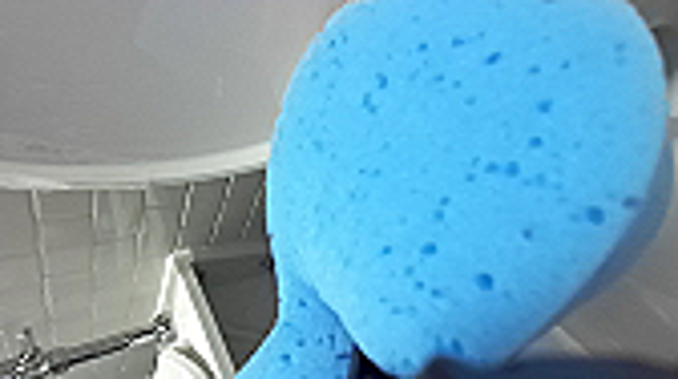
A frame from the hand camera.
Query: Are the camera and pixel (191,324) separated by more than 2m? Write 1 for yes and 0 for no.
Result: 0
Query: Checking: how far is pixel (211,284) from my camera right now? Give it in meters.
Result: Close to 0.927m.
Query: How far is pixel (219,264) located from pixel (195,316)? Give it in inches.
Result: Approximately 6.8in.
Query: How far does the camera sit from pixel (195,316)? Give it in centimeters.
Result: The depth is 72.8cm.
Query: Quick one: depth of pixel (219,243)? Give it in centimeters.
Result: Looks like 88.2cm.
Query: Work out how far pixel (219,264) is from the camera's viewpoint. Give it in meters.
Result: Somewhere near 0.882m.
